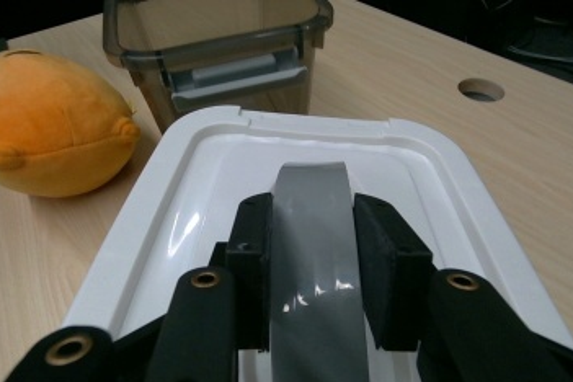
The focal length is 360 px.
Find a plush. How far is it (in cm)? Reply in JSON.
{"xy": [46, 123], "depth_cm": 25.5}
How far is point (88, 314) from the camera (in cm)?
9.9
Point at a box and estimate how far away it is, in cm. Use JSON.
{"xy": [217, 49], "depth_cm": 23.1}
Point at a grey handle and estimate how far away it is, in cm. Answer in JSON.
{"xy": [310, 245], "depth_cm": 9.1}
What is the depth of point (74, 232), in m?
0.30
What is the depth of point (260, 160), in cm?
17.8
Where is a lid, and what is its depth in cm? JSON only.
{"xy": [201, 186], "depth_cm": 16.7}
